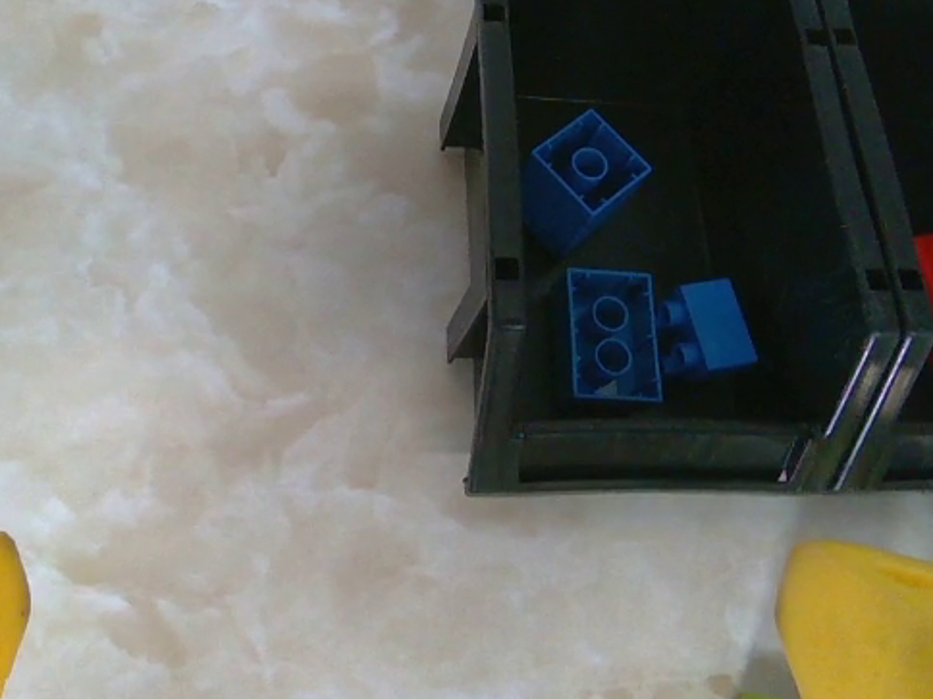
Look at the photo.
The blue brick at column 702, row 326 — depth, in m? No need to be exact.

Looks like 0.26 metres.

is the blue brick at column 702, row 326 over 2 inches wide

no

